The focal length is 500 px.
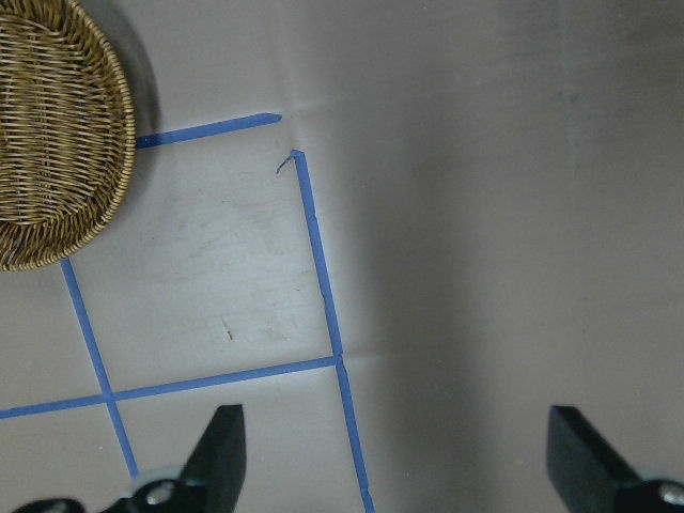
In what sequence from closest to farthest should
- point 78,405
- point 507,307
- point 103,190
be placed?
point 103,190 → point 507,307 → point 78,405

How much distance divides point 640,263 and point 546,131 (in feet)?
0.524

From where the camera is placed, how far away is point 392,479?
0.543 meters

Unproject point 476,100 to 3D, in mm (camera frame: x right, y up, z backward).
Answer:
(108, 134, -431)

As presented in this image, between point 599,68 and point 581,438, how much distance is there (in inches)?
15.60

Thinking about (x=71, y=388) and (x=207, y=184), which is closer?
(x=207, y=184)

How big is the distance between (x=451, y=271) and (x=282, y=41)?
10.03 inches

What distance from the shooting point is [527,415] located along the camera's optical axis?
1.709 feet

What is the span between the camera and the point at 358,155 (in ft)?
1.461

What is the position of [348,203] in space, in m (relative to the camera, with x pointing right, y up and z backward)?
(-0.002, 0.048, -0.458)

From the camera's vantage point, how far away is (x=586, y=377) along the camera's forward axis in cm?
50.9

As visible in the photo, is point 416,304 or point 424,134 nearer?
point 424,134

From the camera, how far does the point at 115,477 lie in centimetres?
54.4

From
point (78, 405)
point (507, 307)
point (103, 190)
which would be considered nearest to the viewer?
point (103, 190)

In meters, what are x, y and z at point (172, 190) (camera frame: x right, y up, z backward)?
(-0.163, 0.059, -0.455)

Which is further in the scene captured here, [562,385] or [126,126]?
[562,385]

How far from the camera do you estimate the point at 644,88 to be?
1.404 feet

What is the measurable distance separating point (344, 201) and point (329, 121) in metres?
0.072

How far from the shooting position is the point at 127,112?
405 millimetres

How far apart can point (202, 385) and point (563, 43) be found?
1.521ft

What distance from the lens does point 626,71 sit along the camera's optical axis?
16.69 inches

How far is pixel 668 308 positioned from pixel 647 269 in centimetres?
4.9

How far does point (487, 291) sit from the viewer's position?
1.582 ft
